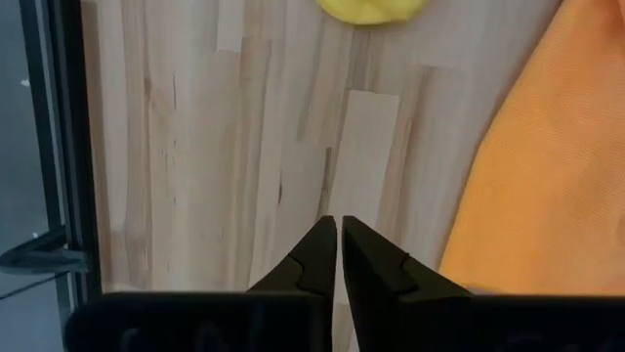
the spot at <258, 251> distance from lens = 315 millimeters.
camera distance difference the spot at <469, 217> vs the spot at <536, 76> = 34 millimeters.
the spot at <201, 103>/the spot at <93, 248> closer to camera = The spot at <201, 103>.
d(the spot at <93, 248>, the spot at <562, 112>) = 444 millimeters.
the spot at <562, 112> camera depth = 222 millimeters.
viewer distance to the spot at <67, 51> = 280 millimeters.
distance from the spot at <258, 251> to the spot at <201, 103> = 151 millimeters.
